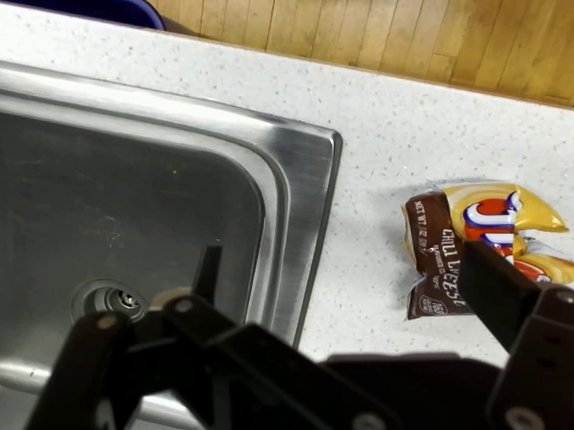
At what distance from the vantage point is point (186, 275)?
0.526m

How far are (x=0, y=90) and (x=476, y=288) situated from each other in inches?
13.87

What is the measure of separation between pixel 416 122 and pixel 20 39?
0.962ft

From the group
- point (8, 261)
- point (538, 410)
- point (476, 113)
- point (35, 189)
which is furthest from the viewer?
point (8, 261)

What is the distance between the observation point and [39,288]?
1.814ft

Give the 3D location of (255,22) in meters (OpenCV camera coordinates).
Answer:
(-0.082, -0.488, 1.096)

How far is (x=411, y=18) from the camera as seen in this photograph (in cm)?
107.4

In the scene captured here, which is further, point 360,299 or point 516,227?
point 360,299

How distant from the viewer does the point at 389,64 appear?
1.119 meters

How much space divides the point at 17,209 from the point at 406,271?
44.8 centimetres

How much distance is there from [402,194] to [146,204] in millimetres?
294

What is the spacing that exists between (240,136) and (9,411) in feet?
1.724

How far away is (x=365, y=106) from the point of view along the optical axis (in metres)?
0.309

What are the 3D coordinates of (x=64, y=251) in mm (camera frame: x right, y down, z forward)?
(-278, 46, 528)

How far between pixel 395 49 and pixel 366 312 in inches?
35.58

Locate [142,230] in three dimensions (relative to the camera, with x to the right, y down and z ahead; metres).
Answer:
(-0.172, 0.018, 0.506)

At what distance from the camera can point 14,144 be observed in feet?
1.553

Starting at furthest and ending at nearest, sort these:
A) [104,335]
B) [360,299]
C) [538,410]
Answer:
[360,299] > [104,335] > [538,410]

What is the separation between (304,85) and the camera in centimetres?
30.7

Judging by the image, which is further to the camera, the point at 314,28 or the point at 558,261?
the point at 314,28

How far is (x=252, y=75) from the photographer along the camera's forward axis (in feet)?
1.005

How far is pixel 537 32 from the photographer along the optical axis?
107.2 centimetres

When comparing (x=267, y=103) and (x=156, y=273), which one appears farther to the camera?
(x=156, y=273)
